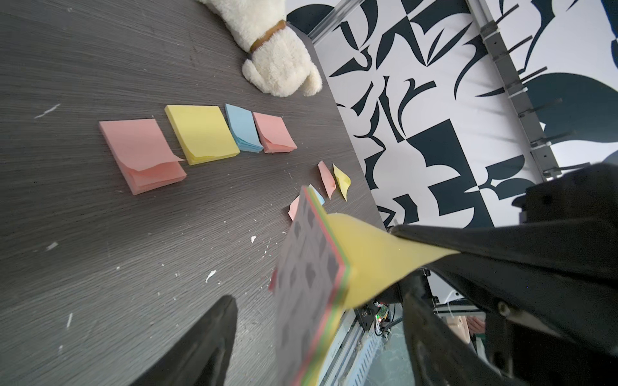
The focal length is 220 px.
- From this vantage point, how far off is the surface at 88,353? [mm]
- roughly 169 millimeters
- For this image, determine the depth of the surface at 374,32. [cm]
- roughly 72.2 centimeters
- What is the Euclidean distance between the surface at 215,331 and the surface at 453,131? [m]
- roughly 0.766 meters
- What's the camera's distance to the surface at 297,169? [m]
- roughly 0.461 meters
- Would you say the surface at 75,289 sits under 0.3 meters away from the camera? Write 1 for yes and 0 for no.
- 1
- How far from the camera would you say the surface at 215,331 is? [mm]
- roughly 78 millimeters
